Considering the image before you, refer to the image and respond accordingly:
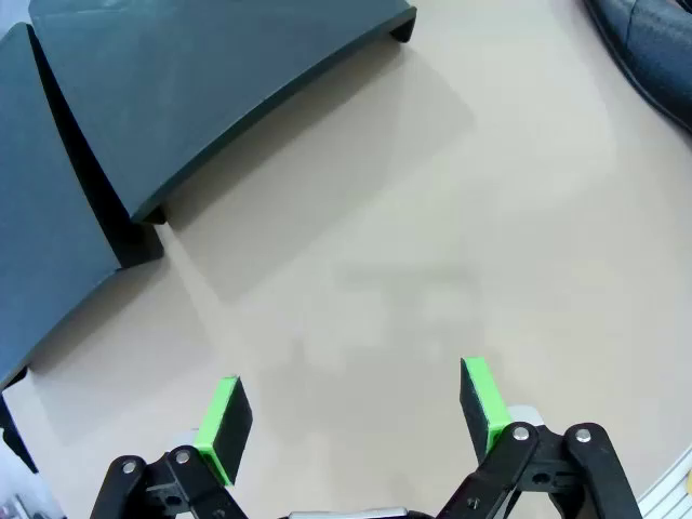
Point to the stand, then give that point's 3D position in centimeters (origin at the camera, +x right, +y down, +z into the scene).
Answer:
[217, 88], at (-7.4, -10.2, 20.1)

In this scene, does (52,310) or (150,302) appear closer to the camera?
(52,310)

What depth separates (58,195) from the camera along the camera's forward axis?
8.00 inches

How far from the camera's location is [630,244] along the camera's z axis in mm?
222

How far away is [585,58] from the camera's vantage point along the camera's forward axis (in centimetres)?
23.7

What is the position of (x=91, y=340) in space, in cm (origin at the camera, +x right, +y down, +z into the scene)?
(-21.5, 6.2, 27.7)

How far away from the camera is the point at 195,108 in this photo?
0.664 ft

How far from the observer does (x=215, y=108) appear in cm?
20.2

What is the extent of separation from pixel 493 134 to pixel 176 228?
0.23m

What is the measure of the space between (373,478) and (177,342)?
167mm

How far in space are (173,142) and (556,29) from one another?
0.29 meters

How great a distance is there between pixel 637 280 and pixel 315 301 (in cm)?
22.3

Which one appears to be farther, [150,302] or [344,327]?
[150,302]

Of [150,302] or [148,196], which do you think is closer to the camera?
[148,196]

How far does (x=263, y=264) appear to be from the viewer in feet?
0.85

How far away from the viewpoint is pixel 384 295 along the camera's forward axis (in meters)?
0.24

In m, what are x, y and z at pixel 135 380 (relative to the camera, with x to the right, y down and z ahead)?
(-0.165, 0.089, 0.267)

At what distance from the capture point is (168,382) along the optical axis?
0.861 feet
